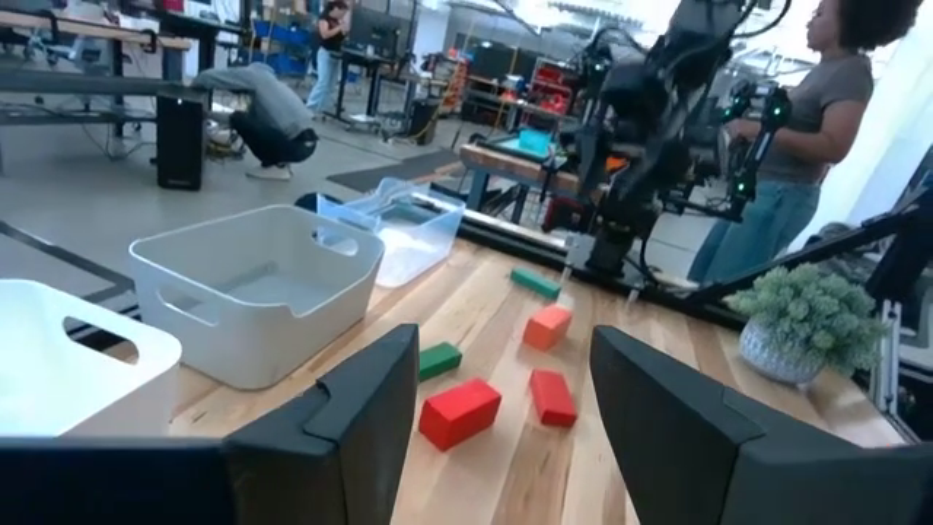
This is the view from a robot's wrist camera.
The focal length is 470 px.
<question>Along the tool's pointing axis, how far past the tip is the white bin at (260, 308)? Use a full sentence.</question>
<answer>Moving straight along its axis, the tool tip reaches the level of the white bin at (260, 308) after 19.6cm.</answer>
<question>Compute the lateral displacement of the white bin at (260, 308) from the center of the fingertips. Use a full sentence.</question>
<answer>Measured left/right from the fingertips, the white bin at (260, 308) sits 15.4cm left.</answer>
<question>How far back from the lens is the red block at (458, 410)? Use a full sentence.</question>
<answer>The distance from the camera to the red block at (458, 410) is 35.3cm.</answer>
<question>Horizontal alignment with the red block at (458, 410) requires moving which way, left or right? Use a full sentence.</question>
<answer>With respect to the fingers, the red block at (458, 410) is located on the left.</answer>
